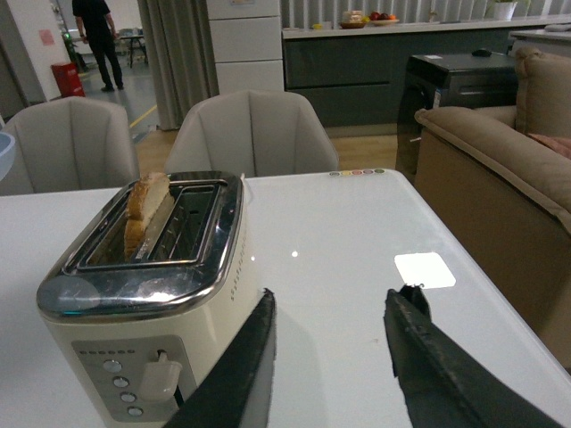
> For a straight-on approach to the toaster, what lateral and vertical repositioning does the gripper need first?
Options: 4.5 in right / 4.9 in up | 4.5 in right / 4.9 in down | 4.5 in left / 4.9 in down | 4.5 in left / 4.9 in up
4.5 in left / 4.9 in down
> Left/right offset of the bread near (149,192) with respect to the end effector?
Options: 5.6 in right | 5.6 in left
5.6 in left
